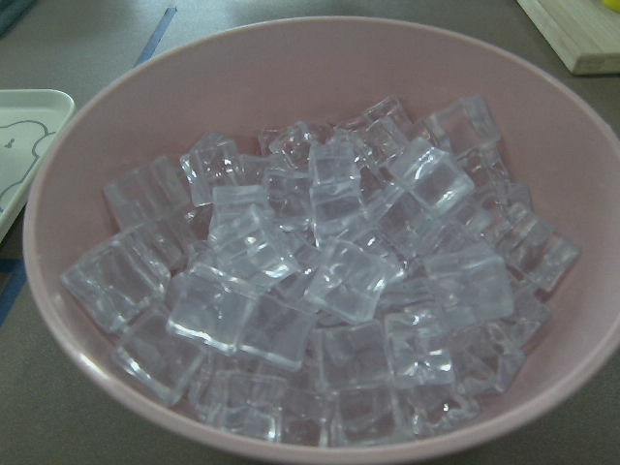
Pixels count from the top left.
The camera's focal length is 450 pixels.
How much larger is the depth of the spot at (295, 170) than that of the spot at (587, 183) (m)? That's about 0.047 metres.
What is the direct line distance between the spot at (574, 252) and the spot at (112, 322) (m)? The distance is about 0.159 metres.
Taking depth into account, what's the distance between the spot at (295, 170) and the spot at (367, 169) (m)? roughly 0.035 metres
